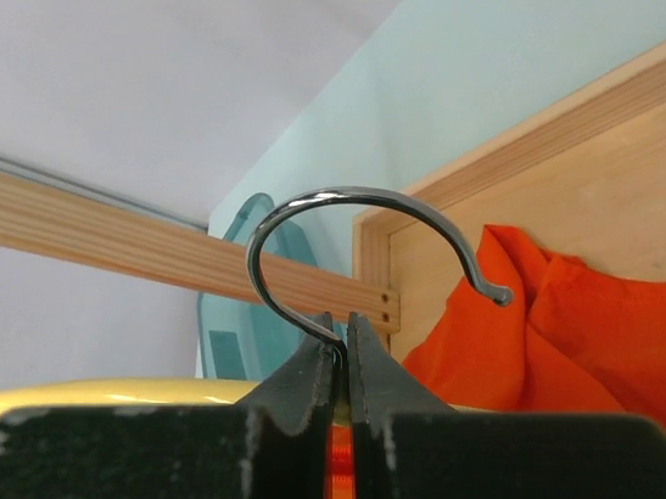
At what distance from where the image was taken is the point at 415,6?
2.286 feet

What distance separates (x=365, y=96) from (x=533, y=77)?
12.02 inches

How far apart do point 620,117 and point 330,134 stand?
481 mm

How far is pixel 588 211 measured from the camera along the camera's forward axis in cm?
38.5

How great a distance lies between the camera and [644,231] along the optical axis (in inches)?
13.56

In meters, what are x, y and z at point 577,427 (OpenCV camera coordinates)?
(0.017, 0.013, 0.033)

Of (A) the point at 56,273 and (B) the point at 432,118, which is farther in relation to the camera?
(A) the point at 56,273

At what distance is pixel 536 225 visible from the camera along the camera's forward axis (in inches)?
16.60

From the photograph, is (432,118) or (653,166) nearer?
(653,166)

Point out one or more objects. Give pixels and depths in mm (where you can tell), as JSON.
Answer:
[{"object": "hanger", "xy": [88, 396]}, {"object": "shirt", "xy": [598, 341], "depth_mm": 333}]

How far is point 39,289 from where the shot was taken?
88.0 cm

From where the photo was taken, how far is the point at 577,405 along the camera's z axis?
1.035ft

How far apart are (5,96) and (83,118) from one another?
0.387 ft

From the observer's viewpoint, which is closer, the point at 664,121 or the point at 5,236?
the point at 5,236

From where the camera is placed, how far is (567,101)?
15.04 inches

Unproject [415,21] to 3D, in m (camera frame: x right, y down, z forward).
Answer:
(0.119, -0.325, 0.686)

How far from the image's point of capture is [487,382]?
0.37 meters

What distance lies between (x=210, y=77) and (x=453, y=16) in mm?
418
